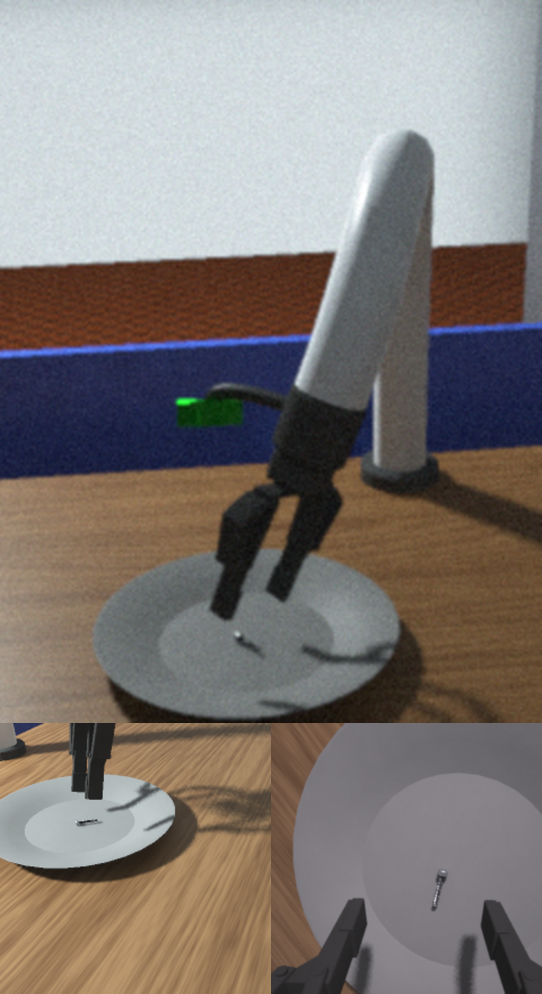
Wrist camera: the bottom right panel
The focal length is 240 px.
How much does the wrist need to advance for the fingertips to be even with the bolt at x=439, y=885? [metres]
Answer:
0.036 m
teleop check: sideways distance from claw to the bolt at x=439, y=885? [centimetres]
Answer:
right: 1.2 cm
